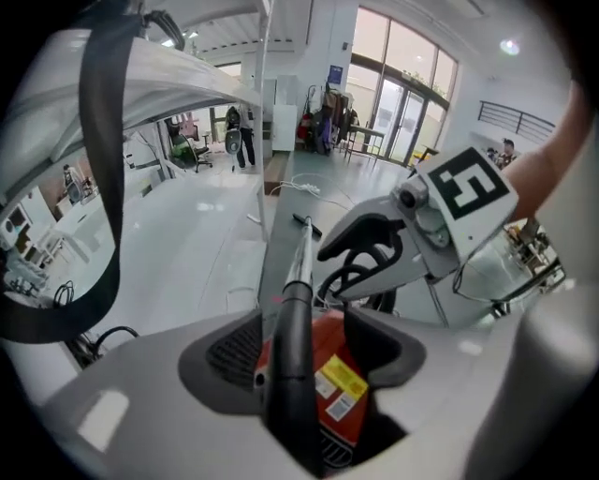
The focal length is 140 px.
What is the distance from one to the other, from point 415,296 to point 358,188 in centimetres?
145.3

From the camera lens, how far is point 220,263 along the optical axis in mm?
308

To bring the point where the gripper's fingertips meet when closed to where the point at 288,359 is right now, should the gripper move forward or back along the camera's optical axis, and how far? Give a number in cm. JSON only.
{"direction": "back", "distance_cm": 3.9}

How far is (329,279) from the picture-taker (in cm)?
61.2

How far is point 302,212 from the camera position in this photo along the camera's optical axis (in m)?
1.15

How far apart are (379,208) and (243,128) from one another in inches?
133.55

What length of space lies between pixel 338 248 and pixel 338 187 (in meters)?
1.65

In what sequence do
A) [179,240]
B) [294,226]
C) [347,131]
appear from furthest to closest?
[347,131] > [294,226] > [179,240]

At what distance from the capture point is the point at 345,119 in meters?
2.70

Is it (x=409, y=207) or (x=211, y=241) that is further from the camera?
(x=211, y=241)

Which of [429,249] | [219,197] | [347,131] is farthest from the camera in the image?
[347,131]

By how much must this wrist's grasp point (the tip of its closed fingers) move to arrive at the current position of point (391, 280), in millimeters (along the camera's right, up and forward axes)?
(75, 15, 6)

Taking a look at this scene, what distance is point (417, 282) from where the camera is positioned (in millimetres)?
745

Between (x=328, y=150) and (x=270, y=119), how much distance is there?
158.7 cm

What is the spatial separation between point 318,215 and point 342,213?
23.0 cm

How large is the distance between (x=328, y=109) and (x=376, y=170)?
69.43 inches

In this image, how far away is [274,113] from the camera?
100.72 inches

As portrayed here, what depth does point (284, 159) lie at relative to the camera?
262.4 centimetres

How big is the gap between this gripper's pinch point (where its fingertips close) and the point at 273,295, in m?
0.58

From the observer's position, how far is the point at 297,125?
2.85 m

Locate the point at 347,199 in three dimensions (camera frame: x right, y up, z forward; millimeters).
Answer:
(486, 437, 1444)

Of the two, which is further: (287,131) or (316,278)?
(287,131)

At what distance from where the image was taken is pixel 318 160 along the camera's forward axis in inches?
102.15

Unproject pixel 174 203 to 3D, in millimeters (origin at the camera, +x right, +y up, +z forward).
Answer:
(-518, 145, 445)

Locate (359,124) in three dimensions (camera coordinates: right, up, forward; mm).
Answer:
(1589, 3206, 3094)

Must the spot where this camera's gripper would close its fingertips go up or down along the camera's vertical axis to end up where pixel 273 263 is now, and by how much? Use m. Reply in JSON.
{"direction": "down", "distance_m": 0.080}

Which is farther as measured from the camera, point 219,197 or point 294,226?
point 294,226
